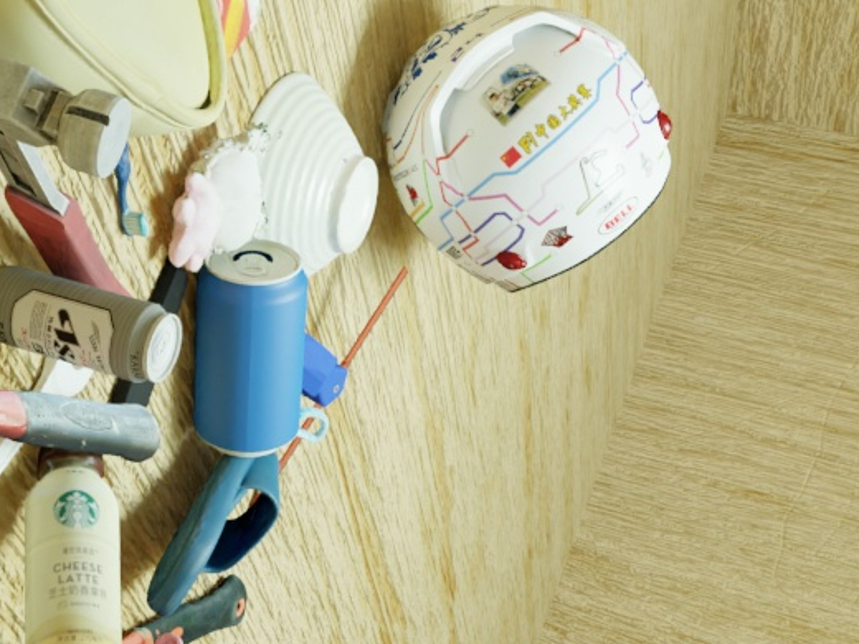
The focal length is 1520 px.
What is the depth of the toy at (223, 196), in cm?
102.4
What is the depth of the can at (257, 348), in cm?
109.4
